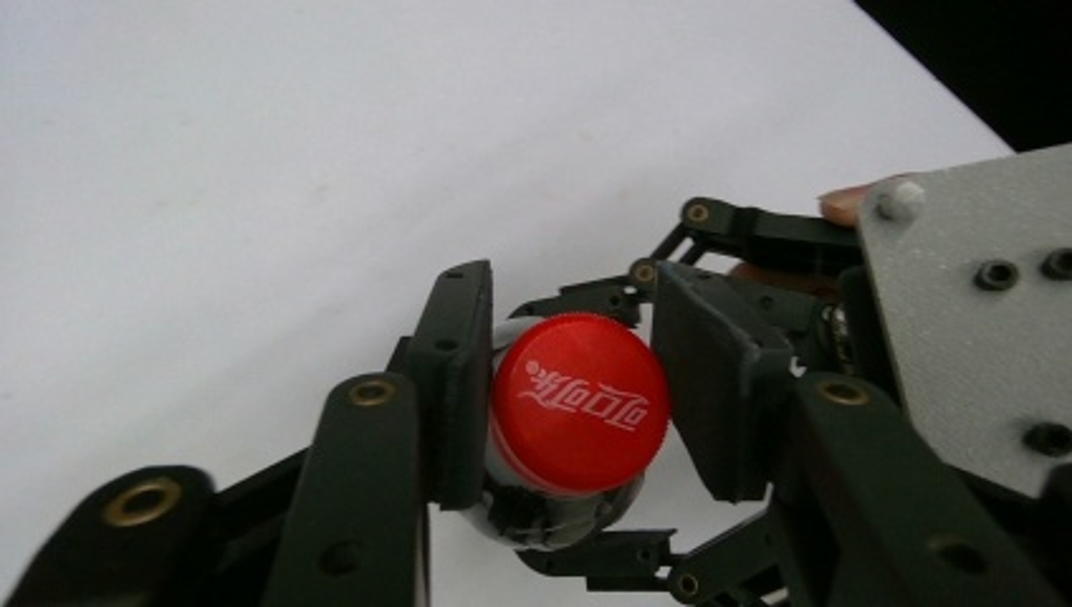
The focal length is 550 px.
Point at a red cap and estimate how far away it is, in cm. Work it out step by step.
Position in the image: (580, 403)
Edge pixels: (580, 314), (580, 494)
Size in pixels = 494 - 314 = 180 px
Real size ~ 3.1 cm
Depth = focal length * real size / size in pixels = 550 * 3.1 / 180 = 9.5 cm
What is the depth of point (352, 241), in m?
0.284
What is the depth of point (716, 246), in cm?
16.2
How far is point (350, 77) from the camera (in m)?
0.311
